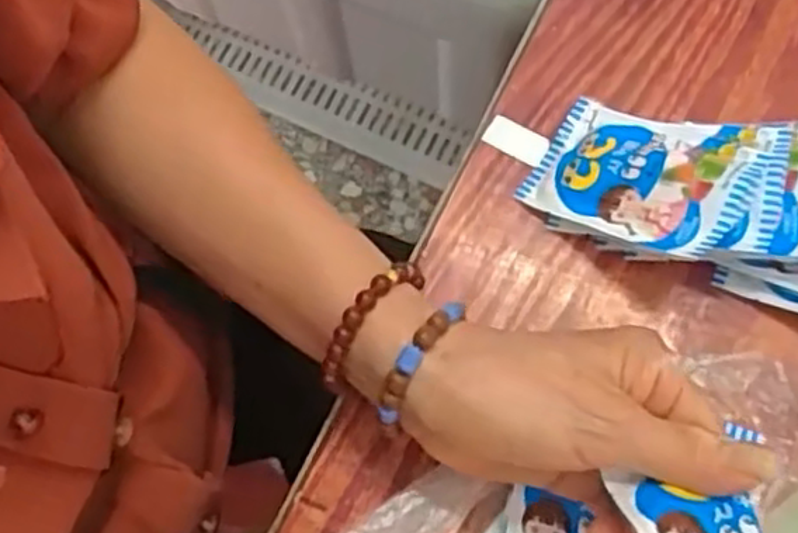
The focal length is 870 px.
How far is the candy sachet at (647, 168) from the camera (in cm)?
41.5
